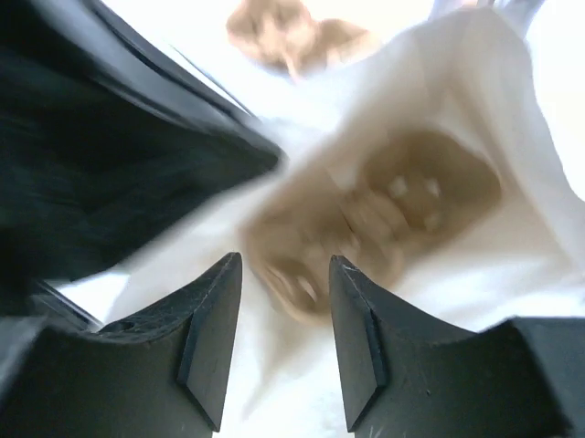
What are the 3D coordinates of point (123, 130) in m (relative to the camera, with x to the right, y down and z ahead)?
(-0.039, -0.020, 0.083)

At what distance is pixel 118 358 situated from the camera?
1.79 inches

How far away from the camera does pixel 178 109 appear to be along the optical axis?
0.287 feet

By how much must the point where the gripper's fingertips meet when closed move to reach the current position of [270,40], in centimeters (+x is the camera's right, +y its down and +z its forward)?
(-2.5, -26.0, 33.8)

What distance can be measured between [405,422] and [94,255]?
85 millimetres

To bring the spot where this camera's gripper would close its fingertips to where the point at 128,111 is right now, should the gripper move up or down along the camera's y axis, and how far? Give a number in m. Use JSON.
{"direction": "up", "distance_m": 0.042}

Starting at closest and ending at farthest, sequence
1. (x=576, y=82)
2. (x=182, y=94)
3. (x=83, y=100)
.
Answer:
(x=83, y=100), (x=182, y=94), (x=576, y=82)

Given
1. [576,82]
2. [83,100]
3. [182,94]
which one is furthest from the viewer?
[576,82]

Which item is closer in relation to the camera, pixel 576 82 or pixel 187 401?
pixel 187 401

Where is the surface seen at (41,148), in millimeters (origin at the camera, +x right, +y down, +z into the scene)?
(-51, -14, 73)

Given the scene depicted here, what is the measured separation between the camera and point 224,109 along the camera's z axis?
0.358ft

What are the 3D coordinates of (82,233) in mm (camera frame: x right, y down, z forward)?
(-53, 4, 90)

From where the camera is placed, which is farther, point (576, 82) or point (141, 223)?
point (576, 82)

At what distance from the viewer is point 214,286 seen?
0.103 meters

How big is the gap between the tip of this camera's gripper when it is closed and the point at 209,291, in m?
0.054

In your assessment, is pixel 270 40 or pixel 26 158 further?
pixel 270 40

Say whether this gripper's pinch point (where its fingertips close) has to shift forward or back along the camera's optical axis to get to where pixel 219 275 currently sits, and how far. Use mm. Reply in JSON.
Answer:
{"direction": "back", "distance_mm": 36}

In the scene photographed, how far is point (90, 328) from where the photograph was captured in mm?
472

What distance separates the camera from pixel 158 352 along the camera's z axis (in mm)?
56

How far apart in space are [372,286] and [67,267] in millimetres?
83

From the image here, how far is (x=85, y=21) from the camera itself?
67mm

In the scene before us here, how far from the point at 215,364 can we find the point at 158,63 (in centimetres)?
8.1

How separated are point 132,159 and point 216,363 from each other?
2.35 inches

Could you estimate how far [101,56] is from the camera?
0.066 m

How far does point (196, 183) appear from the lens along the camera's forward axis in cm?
11.8
